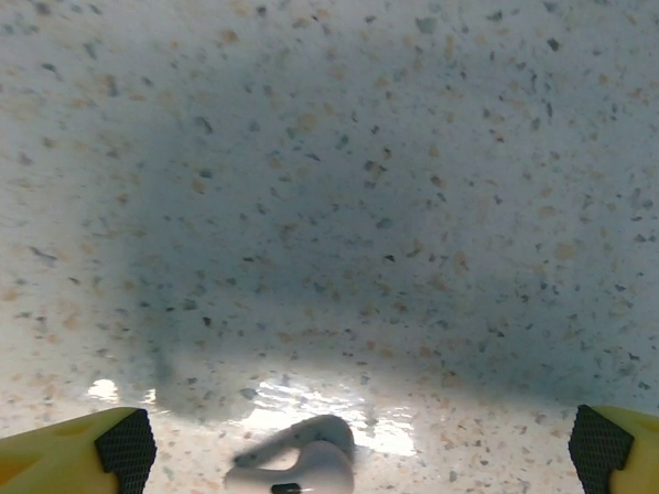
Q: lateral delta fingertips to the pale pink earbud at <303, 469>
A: 1.4 centimeters to the left
